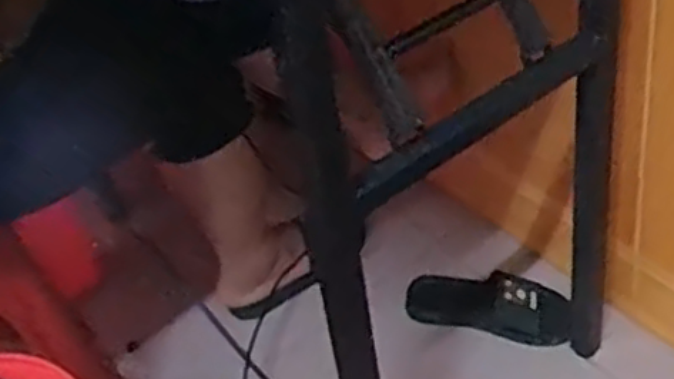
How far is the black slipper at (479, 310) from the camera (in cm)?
118.5
